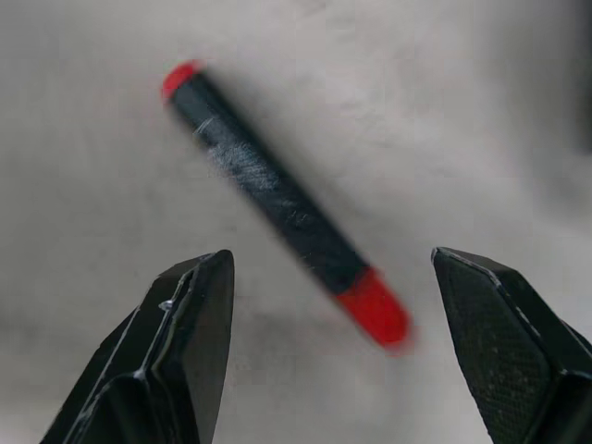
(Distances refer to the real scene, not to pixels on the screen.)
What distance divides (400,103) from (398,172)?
1.06 inches

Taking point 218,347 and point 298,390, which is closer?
point 218,347

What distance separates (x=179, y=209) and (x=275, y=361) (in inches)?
2.31

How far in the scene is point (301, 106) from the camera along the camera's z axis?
5.07 inches

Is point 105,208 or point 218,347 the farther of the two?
point 105,208

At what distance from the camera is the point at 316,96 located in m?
0.130

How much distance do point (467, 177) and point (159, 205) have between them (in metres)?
0.116

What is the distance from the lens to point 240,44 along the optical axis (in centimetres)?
12.3

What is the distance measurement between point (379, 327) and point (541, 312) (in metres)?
0.059

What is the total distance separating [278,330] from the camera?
12.2cm

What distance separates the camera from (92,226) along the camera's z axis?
0.359 ft

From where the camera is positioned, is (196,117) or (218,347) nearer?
(218,347)

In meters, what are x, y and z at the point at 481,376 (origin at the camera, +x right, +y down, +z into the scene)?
(0.041, 0.033, 0.077)

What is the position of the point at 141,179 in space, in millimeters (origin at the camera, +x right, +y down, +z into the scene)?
(-46, -13, 113)

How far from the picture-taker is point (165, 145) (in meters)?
0.115

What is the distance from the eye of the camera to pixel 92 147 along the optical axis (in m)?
0.110

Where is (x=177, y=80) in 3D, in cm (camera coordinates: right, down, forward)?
(-3.4, -4.3, 11.0)

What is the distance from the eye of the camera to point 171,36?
11.7 cm

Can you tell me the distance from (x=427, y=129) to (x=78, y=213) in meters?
0.126

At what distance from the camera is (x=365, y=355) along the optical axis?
0.426ft
